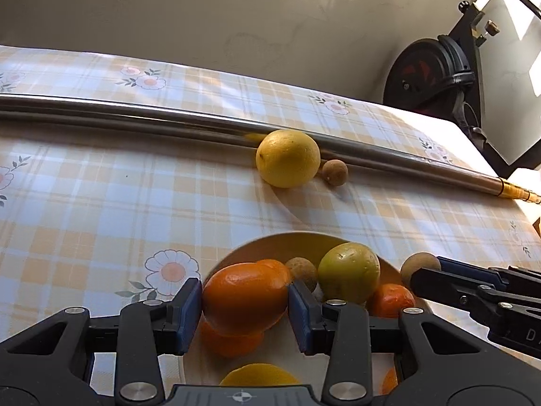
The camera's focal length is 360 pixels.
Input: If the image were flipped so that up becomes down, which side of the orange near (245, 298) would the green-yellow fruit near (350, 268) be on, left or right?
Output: right
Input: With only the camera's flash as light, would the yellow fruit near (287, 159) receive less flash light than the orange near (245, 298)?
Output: yes
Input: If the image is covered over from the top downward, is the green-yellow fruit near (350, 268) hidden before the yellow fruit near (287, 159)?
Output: no
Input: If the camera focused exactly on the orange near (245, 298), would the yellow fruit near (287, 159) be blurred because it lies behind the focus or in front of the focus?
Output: behind the focus
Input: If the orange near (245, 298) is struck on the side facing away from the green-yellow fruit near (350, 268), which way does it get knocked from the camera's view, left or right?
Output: right
